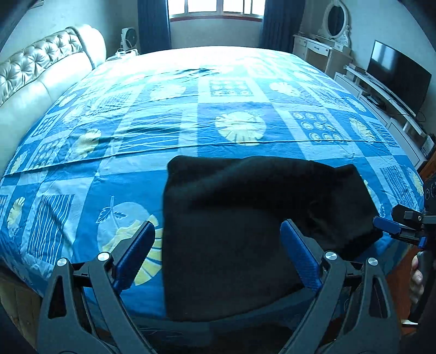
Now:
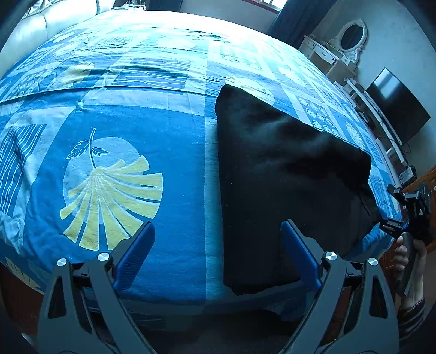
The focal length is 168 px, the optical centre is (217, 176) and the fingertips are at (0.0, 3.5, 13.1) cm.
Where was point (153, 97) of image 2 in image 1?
[153, 159]
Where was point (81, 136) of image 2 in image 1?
[104, 203]
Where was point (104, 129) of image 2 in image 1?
[120, 196]
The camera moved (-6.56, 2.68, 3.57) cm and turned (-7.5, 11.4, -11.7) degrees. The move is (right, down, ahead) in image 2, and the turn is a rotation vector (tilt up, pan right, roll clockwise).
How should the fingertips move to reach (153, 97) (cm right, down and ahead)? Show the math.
Match in image 1: (153, 159)
Lens distortion: too large to triangulate
Depth by eye: about 23.6 cm
Right of the camera: about -10.4 cm
Down from the camera: about -12.8 cm
From the fingertips = (right, down, depth) - fingertips = (-10.4, -12.8, 23.6) - (0.0, 3.5, 13.1) = (-10.4, -16.3, 10.5) cm
Between the fingers? no
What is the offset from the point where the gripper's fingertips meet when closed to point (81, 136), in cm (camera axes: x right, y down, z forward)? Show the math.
Match in image 1: (104, 203)
Lens distortion: too large to triangulate
Depth by eye: about 16.5 cm
Right of the camera: about -18.2 cm
Down from the camera: about -5.3 cm
From the fingertips = (right, down, depth) - fingertips = (-18.2, -5.3, 16.5) - (0.0, 3.5, 13.1) = (-18.2, -8.8, 3.4) cm
Between the fingers? no
